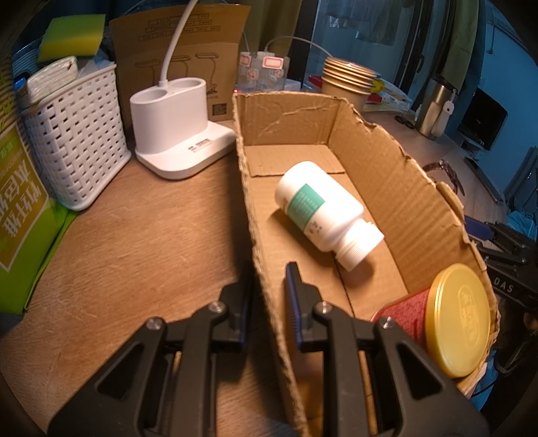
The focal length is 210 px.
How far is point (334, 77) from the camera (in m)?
0.21
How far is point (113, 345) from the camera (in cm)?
8.3
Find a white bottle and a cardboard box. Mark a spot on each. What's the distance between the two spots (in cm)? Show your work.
White bottle: pixel (323, 210), depth: about 12.0 cm
Cardboard box: pixel (282, 129), depth: about 21.4 cm
Difference across the image: about 9.4 cm
Depth difference = 21.4 - 12.0 = 9.4 cm
Total distance = sqrt(difference across the image^2 + depth difference^2) = sqrt(9.4^2 + 9.4^2) = 13.3 cm
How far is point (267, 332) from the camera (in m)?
0.11
